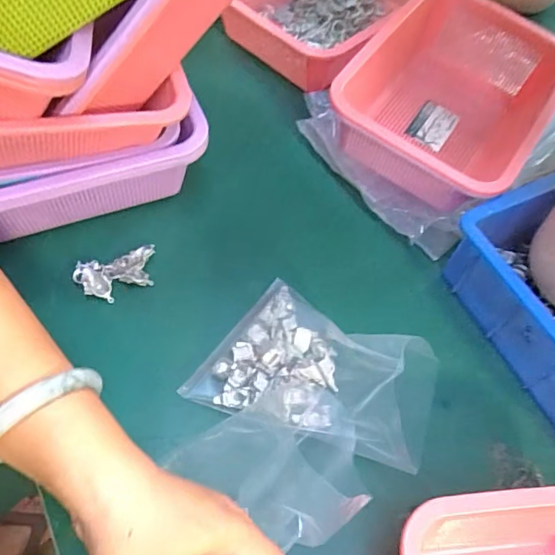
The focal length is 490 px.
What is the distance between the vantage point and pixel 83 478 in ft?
0.714

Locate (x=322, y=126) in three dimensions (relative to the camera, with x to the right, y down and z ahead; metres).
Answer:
(0.052, -0.174, 0.584)

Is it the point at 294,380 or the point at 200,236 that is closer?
the point at 294,380

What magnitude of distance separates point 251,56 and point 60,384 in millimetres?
566

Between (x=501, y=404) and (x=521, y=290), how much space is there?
10.9 centimetres

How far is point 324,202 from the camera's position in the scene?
21.96 inches

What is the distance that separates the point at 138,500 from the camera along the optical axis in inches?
8.68

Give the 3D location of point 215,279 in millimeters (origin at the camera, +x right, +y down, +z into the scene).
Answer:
(-64, 2, 513)

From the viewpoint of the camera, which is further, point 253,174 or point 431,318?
point 253,174

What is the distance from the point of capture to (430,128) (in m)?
0.586

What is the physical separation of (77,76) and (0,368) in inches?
8.45

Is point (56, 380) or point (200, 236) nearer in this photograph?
point (56, 380)

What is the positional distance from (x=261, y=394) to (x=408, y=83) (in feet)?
1.382

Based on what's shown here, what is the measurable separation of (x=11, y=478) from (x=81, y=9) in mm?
1002

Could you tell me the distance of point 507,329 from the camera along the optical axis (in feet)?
1.489

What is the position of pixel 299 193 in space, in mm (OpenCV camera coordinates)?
(25, -96, 573)

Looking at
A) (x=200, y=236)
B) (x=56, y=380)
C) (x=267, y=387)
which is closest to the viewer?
(x=56, y=380)

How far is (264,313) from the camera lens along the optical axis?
45.6 cm

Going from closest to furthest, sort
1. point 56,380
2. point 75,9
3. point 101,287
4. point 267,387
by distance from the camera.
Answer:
point 56,380 → point 75,9 → point 267,387 → point 101,287

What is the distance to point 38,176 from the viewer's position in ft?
1.391

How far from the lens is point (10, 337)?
0.786 feet

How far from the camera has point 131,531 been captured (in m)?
0.214

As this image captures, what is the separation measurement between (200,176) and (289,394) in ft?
1.073
